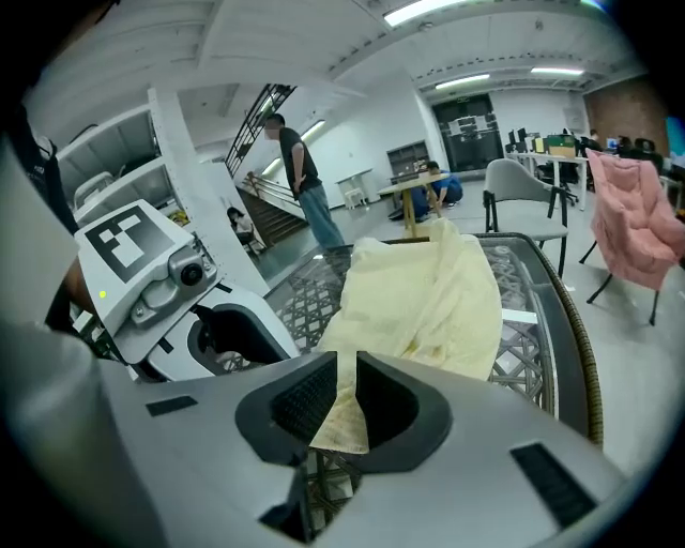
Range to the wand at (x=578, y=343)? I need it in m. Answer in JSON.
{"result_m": null}
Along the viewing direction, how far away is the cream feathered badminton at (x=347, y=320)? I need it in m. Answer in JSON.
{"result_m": null}
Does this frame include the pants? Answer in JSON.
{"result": true}
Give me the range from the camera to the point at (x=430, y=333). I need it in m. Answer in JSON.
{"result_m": 0.144}
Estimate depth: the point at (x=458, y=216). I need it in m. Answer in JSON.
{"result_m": 2.023}
